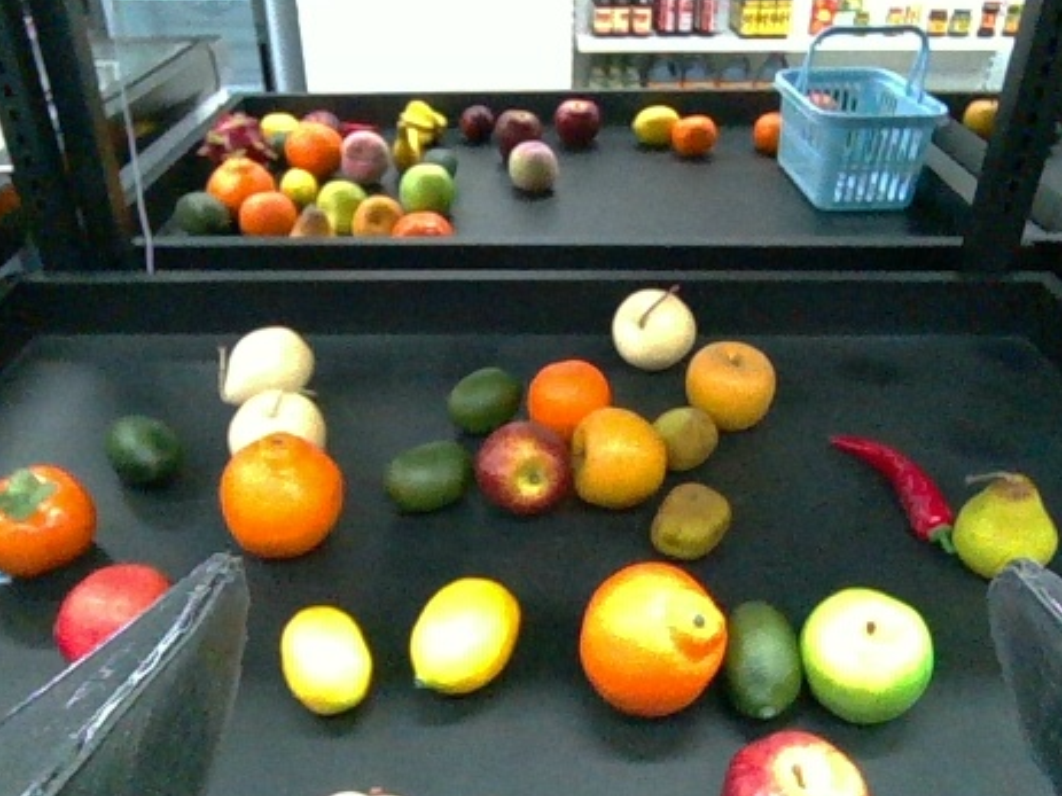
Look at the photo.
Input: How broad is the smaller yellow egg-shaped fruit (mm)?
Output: 60
